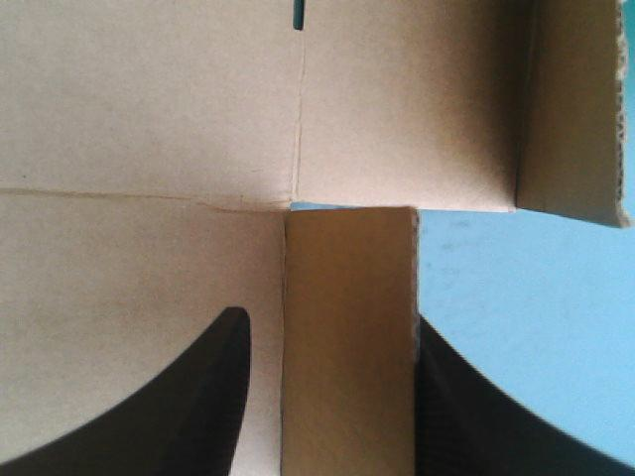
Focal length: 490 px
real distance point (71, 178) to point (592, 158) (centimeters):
16.8
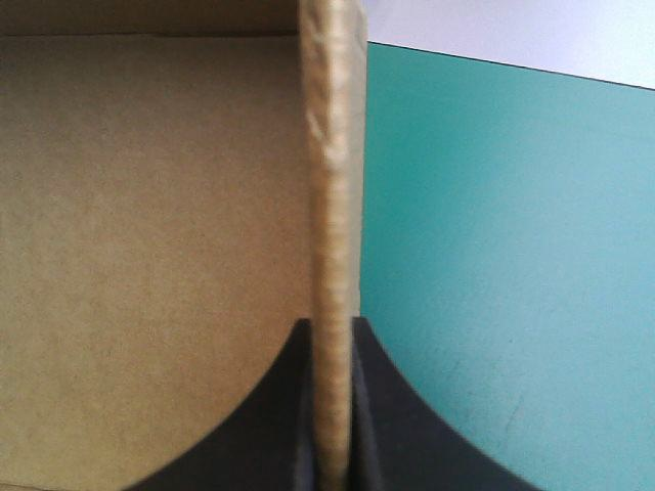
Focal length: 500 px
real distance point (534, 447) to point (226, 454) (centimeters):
32.6
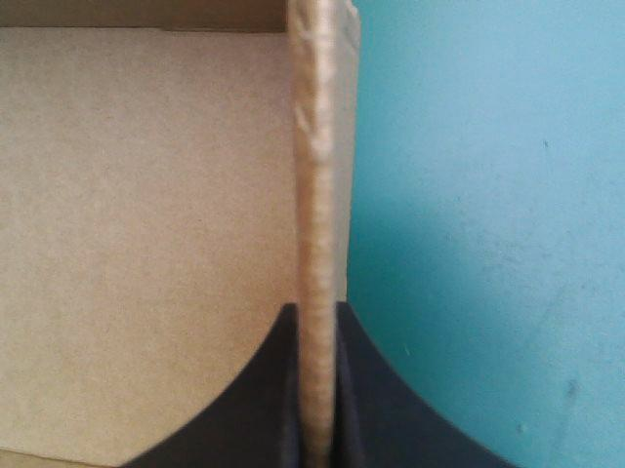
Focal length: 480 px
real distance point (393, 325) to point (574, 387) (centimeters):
10.9
